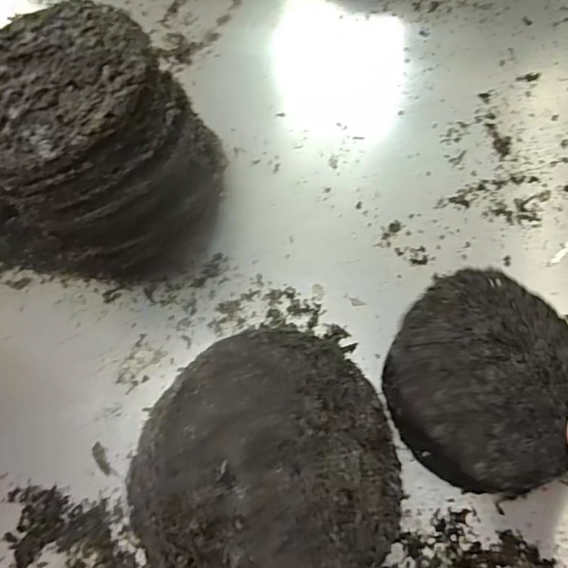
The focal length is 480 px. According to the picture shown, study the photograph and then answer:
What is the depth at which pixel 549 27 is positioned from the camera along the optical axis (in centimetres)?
68.7

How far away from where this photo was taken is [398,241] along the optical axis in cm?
58.4

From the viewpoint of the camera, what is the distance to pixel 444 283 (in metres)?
0.476

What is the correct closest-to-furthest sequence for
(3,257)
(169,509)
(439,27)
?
1. (169,509)
2. (3,257)
3. (439,27)

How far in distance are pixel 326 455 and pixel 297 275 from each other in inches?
9.52

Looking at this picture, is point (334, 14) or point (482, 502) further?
point (334, 14)

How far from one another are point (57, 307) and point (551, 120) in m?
0.682

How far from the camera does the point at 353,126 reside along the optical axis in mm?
661

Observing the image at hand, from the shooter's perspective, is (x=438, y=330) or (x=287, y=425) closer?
(x=287, y=425)

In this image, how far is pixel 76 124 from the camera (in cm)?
42.4

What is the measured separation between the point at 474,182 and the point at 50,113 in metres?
0.485

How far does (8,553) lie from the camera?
1.613 feet

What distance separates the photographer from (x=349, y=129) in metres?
0.660

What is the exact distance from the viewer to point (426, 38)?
0.710 meters

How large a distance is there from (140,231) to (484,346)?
371mm

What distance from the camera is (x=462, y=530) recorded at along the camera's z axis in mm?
456

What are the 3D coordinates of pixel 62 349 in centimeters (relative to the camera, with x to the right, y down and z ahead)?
(-24.7, 7.1, 57.7)

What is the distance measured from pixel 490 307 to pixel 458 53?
1.453 feet

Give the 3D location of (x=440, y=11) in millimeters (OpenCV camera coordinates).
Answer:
(251, -436, 724)

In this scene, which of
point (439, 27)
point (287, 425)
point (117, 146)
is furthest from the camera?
point (439, 27)

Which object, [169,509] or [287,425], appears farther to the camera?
[287,425]

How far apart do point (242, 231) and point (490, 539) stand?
1.372 ft

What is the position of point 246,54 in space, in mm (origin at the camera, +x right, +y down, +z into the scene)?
(-57, -358, 735)
